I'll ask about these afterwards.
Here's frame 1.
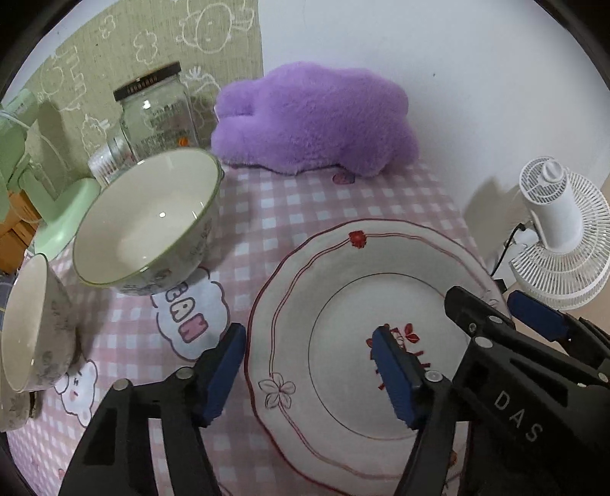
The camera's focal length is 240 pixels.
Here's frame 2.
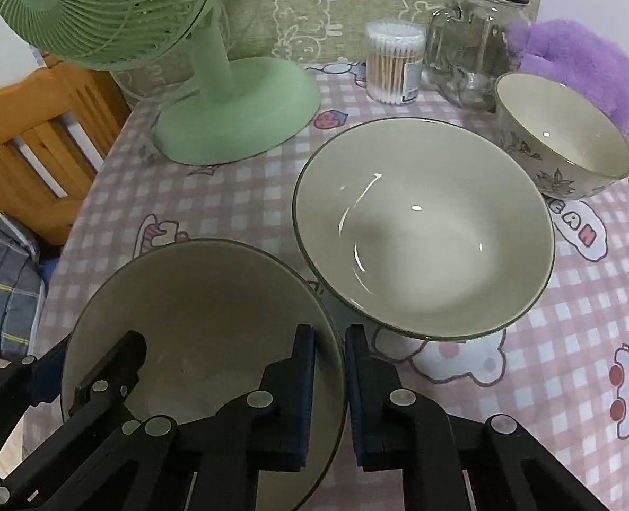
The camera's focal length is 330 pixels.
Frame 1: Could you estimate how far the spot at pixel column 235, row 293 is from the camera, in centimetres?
It's 16.1 cm away.
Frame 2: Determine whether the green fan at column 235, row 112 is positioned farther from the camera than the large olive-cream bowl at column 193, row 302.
yes
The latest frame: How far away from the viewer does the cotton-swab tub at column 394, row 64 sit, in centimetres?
About 24.6 cm.
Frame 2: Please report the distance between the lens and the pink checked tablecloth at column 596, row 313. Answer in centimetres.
Approximately 16.3 cm.
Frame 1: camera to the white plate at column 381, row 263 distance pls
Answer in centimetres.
Close to 15.5 cm.
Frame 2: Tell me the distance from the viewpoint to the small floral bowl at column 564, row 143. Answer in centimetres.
Estimated at 20.8 cm.
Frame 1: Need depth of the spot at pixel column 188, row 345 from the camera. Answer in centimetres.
Roughly 14.0 cm from the viewpoint.
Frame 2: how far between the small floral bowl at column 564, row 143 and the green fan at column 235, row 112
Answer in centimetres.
They're about 29.1 cm apart.
